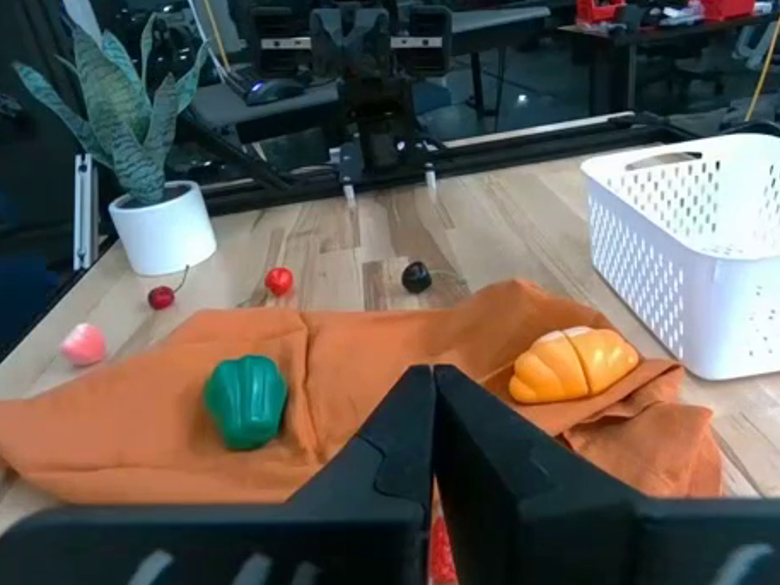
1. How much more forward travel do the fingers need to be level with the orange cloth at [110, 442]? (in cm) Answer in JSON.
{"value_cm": 17.1}
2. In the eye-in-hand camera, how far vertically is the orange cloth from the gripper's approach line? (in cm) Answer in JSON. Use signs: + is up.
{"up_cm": -13.7}
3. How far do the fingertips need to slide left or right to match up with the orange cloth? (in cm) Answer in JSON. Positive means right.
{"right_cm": -16.9}
